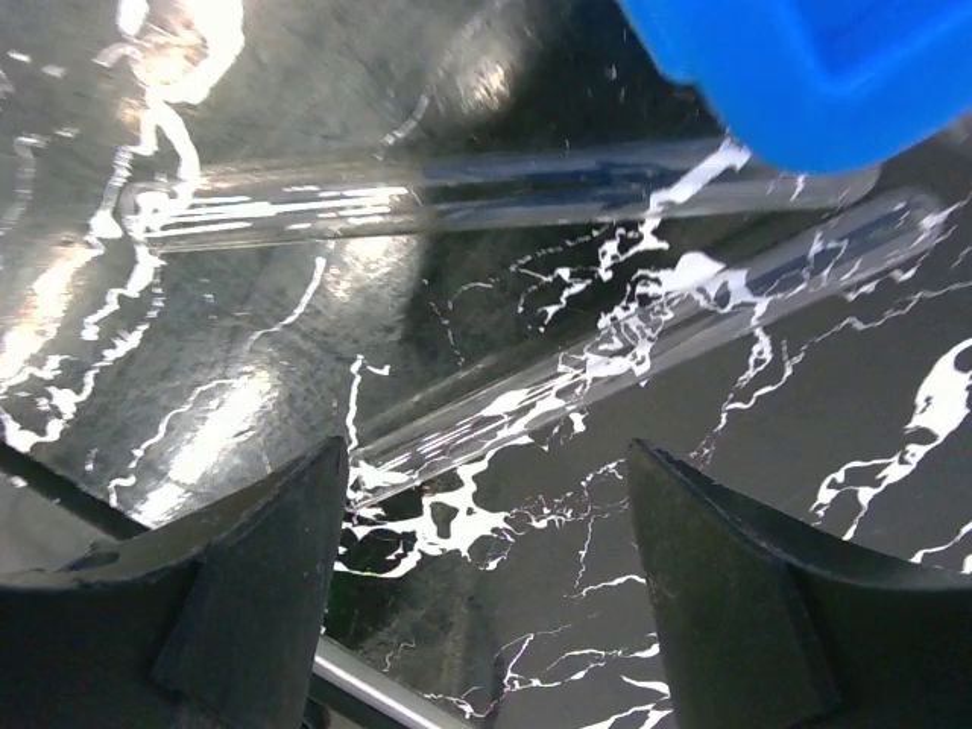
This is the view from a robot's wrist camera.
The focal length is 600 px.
The test tube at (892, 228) is the target. Does the blue bin at (828, 84) need to go farther from the camera or closer to it to reach it? Answer with one word. -> Farther
Relative to the blue bin at (828, 84), is the gripper on the right or the left in this photo? -> Left
Which way do you shift the gripper sideways to narrow the gap between it and the test tube? -> Right
